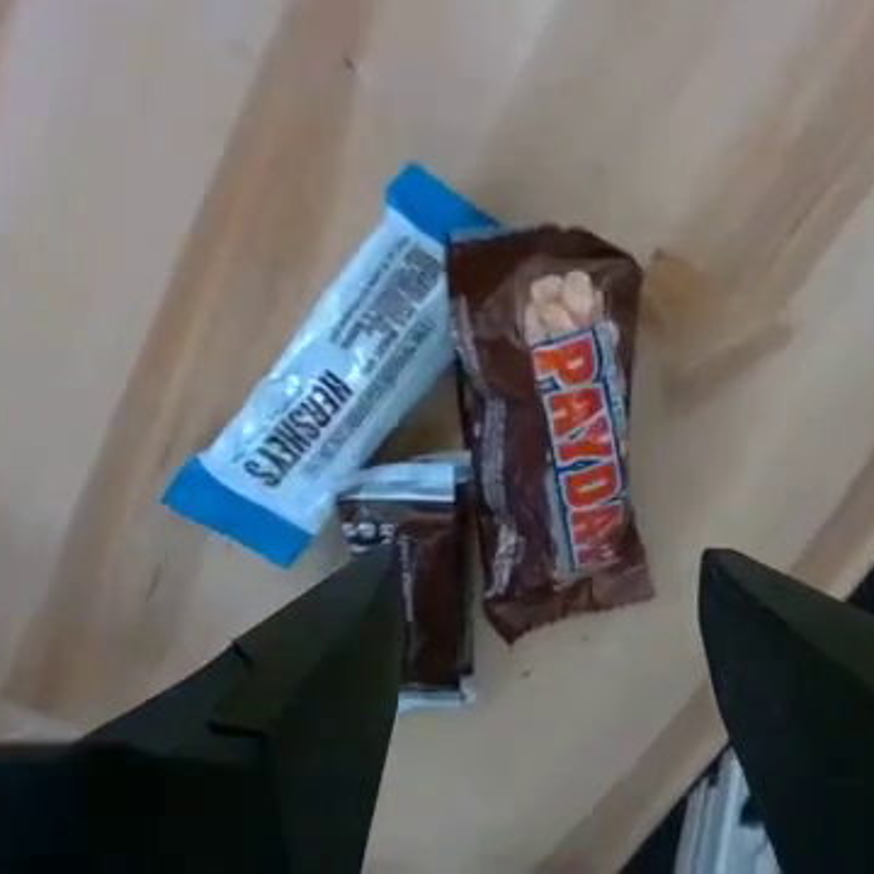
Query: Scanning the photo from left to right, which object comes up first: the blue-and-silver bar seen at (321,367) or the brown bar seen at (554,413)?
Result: the blue-and-silver bar
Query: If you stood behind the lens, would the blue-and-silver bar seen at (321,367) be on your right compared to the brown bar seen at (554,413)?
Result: no
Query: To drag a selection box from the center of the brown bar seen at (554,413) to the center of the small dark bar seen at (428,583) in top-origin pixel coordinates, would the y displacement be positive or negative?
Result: positive
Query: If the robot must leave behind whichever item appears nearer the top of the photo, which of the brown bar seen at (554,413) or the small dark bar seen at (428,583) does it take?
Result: the small dark bar
